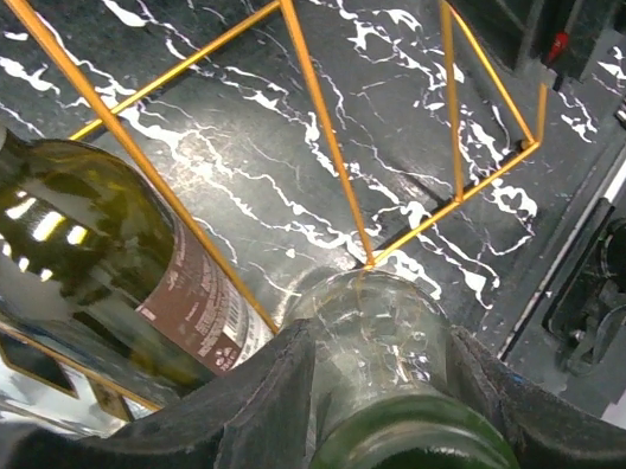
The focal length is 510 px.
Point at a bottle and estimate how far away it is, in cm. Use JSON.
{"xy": [74, 258], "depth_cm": 17.2}
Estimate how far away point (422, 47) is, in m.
0.40
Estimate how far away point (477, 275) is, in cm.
42.5
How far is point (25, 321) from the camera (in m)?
0.17
